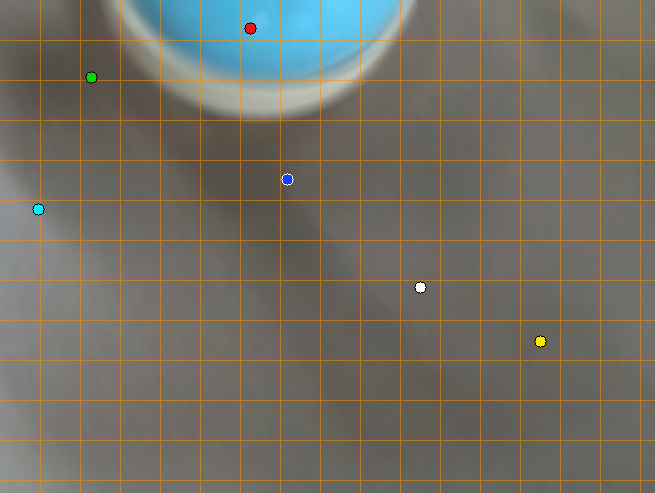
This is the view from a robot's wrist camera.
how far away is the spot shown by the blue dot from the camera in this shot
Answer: Roughly 6.9 inches.
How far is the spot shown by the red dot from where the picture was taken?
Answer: 5.9 inches from the camera.
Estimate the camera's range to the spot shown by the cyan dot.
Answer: It's roughly 6.5 inches from the lens.
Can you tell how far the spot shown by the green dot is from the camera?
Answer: It's 6.8 inches away.
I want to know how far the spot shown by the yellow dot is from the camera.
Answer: Roughly 7.1 inches from the viewpoint.
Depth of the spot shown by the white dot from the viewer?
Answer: 7.0 inches.
